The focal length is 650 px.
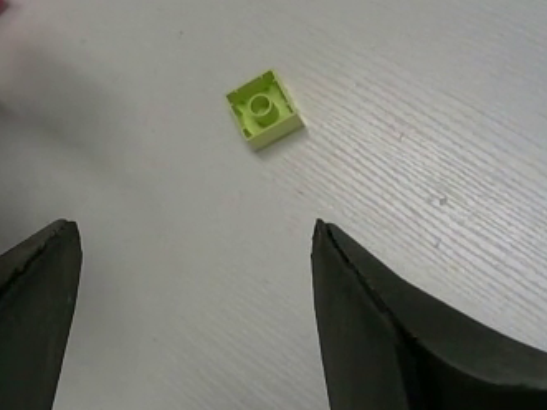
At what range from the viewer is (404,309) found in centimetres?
9.7

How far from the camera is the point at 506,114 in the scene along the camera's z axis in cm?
34.2

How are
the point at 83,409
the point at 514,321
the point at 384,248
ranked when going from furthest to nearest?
the point at 83,409 → the point at 384,248 → the point at 514,321

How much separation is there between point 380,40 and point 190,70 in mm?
115

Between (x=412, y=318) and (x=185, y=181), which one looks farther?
(x=185, y=181)

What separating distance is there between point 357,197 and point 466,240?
0.059 m

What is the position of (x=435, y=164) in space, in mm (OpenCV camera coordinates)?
(84, -22, 346)

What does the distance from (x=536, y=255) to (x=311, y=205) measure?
0.114m

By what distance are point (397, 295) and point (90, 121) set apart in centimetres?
33.7

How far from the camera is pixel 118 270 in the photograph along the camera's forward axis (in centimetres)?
38.0

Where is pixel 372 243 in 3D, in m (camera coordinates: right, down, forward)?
(0.051, 0.020, 0.347)

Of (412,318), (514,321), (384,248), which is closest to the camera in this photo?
(412,318)

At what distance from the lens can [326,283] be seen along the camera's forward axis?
0.441 ft

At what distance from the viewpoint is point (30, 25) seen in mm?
432

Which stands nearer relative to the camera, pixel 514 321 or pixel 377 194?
pixel 514 321

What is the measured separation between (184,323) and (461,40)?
8.57 inches

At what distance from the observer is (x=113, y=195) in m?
0.390

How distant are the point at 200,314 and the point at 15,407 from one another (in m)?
0.260

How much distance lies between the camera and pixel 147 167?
38.8 cm

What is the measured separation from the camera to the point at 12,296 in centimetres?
10.0

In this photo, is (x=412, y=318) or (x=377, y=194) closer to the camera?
(x=412, y=318)

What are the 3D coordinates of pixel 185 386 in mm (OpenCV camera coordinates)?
(-48, 98, 357)

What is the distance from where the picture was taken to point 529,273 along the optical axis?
1.069 ft
